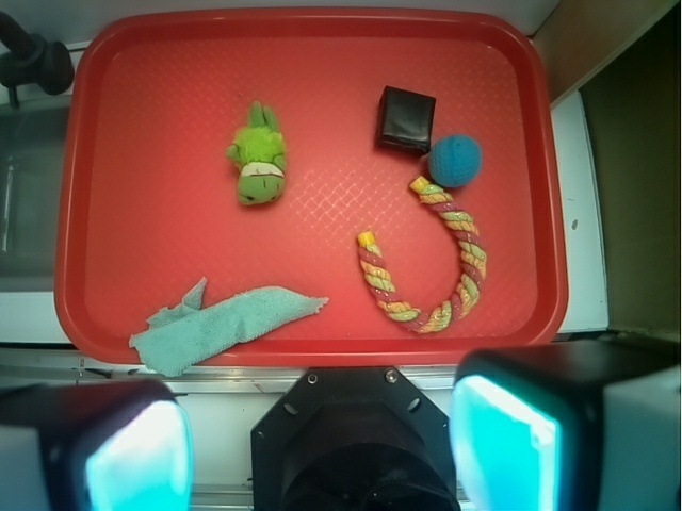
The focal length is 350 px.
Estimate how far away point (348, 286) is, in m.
0.291
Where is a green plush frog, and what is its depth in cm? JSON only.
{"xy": [258, 169], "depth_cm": 26.8}
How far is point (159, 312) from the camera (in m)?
0.277
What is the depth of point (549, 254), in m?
0.287
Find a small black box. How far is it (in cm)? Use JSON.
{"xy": [405, 119], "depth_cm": 27.9}
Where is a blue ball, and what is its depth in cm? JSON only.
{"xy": [455, 160], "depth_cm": 26.6}
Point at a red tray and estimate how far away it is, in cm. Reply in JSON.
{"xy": [150, 289], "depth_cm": 28.5}
